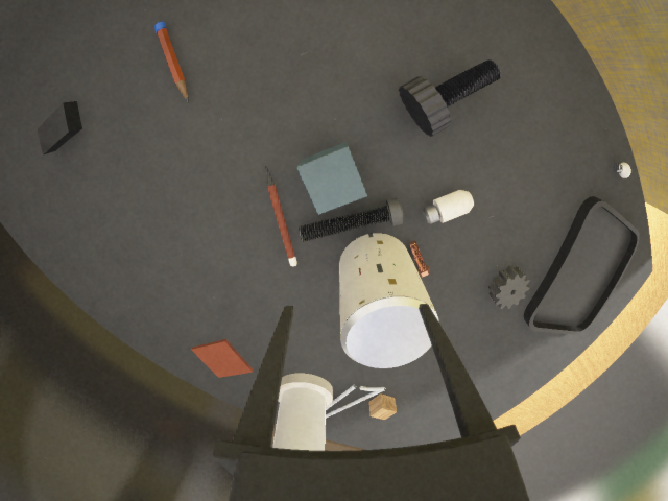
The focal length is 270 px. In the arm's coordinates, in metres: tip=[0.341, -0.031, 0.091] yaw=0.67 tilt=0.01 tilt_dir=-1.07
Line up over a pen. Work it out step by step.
Pen: at (281, 219)
Where the gripper would land: (347, 210)
Offset right in the picture ~ -0.063 m
Offset up in the picture ~ -0.007 m
Picture right, in the arm's axes = (cos(yaw), sin(yaw)) = (cos(0.67), sin(0.67)) = (0.784, 0.621)
Picture up, in the arm's axes = (-sin(yaw), cos(yaw)) = (-0.621, 0.784)
Move = offset right * picture right + offset up * picture up = -0.063 * (0.784, 0.621) + (-0.007) * (-0.621, 0.784) = (-0.045, -0.045) m
Target = tip + move = (0.341, -0.031) + (-0.045, -0.045) = (0.296, -0.076) m
Distance to move = sqrt((-0.045)**2 + (-0.045)**2) = 0.064 m
Lined up before the move (within 0.02 m)? 0.064 >= 0.02, so no
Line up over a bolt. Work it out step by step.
Bolt: at (351, 221)
Where the gripper would land: (347, 210)
Offset right in the picture ~ 0.003 m
Offset up in the picture ~ -0.005 m
Picture right, in the arm's axes = (cos(yaw), sin(yaw)) = (cos(0.67), sin(0.67)) = (0.784, 0.621)
Picture up, in the arm's axes = (-sin(yaw), cos(yaw)) = (-0.621, 0.784)
Move = offset right * picture right + offset up * picture up = 0.003 * (0.784, 0.621) + (-0.005) * (-0.621, 0.784) = (0.005, -0.002) m
Target = tip + move = (0.341, -0.031) + (0.005, -0.002) = (0.346, -0.033) m
Distance to move = sqrt(0.005**2 + (-0.002)**2) = 0.005 m
Lined up before the move (within 0.02 m)? 0.005 < 0.02, so yes
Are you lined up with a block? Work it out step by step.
Block: at (331, 179)
Where the gripper would land: (347, 210)
Offset right in the picture ~ -0.014 m
Offset up in the picture ~ 0.040 m
Picture right, in the arm's axes = (cos(yaw), sin(yaw)) = (cos(0.67), sin(0.67)) = (0.784, 0.621)
Picture up, in the arm's axes = (-sin(yaw), cos(yaw)) = (-0.621, 0.784)
Move = offset right * picture right + offset up * picture up = -0.014 * (0.784, 0.621) + 0.040 * (-0.621, 0.784) = (-0.036, 0.023) m
Target = tip + move = (0.341, -0.031) + (-0.036, 0.023) = (0.305, -0.008) m
Distance to move = sqrt((-0.036)**2 + 0.023**2) = 0.043 m
Lined up (within 0.02 m)? 0.043 >= 0.02, so no
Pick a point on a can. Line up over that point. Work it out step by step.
Can: at (381, 303)
Where the gripper would land: (347, 210)
Offset right in the picture ~ 0.019 m
Offset up in the picture ~ -0.025 m
Picture right, in the arm's axes = (cos(yaw), sin(yaw)) = (cos(0.67), sin(0.67)) = (0.784, 0.621)
Picture up, in the arm's axes = (-sin(yaw), cos(yaw)) = (-0.621, 0.784)
Move = offset right * picture right + offset up * picture up = 0.019 * (0.784, 0.621) + (-0.025) * (-0.621, 0.784) = (0.030, -0.008) m
Target = tip + move = (0.341, -0.031) + (0.030, -0.008) = (0.371, -0.039) m
Distance to move = sqrt(0.030**2 + (-0.008)**2) = 0.031 m
Lined up before the move (within 0.02 m)? 0.031 >= 0.02, so no
